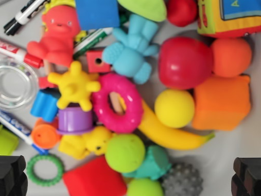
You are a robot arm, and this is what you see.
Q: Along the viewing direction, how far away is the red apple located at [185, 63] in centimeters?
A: 34.1 cm
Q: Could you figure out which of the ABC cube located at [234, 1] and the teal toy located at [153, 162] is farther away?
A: The teal toy
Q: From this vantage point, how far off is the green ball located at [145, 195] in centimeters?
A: 42.0 cm
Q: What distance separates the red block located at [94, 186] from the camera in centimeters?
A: 41.5 cm
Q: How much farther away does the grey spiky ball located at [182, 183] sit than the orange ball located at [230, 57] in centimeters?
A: 5.5 cm
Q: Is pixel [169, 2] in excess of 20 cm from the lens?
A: Yes
